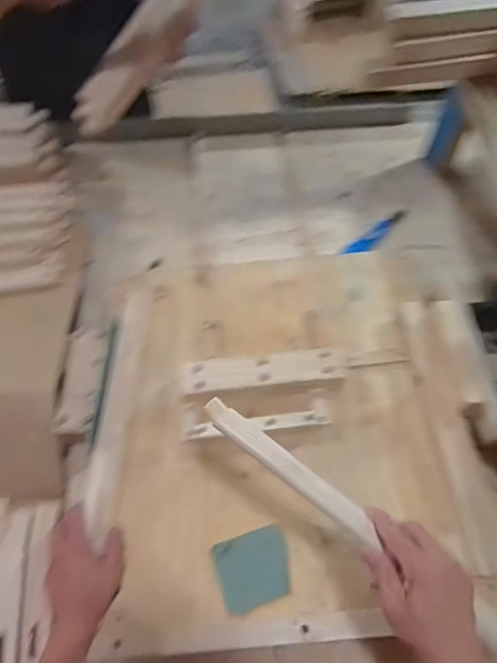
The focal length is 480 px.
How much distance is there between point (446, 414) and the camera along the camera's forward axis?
69.3 centimetres

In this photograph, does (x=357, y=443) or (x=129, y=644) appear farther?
(x=357, y=443)

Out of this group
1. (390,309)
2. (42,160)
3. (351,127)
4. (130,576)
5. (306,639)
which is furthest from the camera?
(351,127)

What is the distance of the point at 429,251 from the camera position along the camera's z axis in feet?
3.091

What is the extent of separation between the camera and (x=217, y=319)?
2.740 ft

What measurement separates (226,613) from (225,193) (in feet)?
2.608

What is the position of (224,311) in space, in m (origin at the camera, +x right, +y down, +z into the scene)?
(-0.040, -0.030, 0.844)

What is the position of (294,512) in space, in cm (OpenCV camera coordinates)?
(6.6, 26.0, 65.7)

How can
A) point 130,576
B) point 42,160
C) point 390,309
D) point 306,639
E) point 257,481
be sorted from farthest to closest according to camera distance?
point 42,160, point 390,309, point 257,481, point 130,576, point 306,639

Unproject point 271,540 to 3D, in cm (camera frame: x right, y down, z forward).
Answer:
(3.4, 29.2, 64.2)

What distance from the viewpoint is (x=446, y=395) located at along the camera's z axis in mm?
703

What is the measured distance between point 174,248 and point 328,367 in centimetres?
41.8

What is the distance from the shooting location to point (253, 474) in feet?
2.234

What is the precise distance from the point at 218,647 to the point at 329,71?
2582mm

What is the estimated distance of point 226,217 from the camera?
1018 millimetres

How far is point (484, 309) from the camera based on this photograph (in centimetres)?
77.5

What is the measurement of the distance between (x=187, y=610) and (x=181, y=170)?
0.847 metres

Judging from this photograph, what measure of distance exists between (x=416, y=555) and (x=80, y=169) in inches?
36.10

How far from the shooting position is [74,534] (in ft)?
1.945

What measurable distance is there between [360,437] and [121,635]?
1.377 feet

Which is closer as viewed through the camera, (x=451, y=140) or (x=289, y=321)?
(x=289, y=321)

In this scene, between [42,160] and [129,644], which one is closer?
[129,644]

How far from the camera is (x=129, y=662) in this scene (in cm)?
54.5
